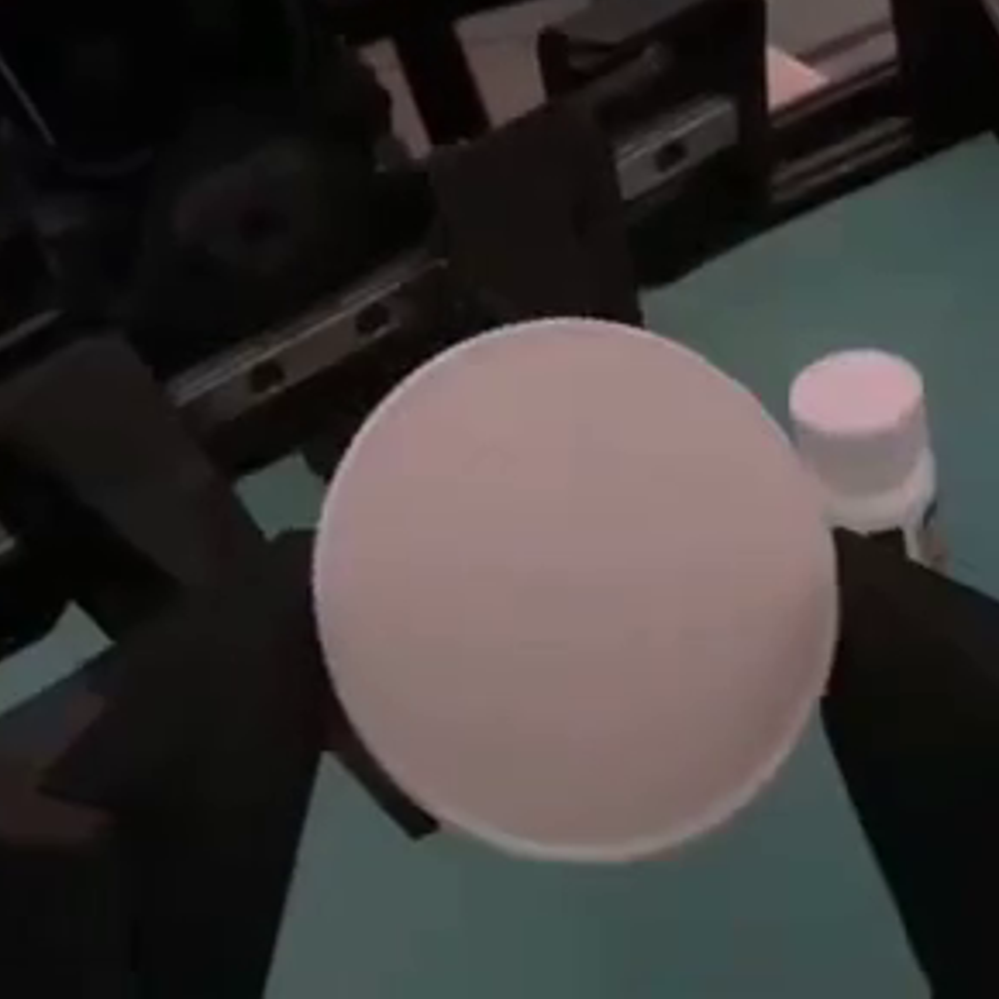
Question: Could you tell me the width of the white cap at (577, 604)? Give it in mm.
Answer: Around 44 millimeters

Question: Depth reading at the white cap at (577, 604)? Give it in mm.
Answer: Around 93 millimeters

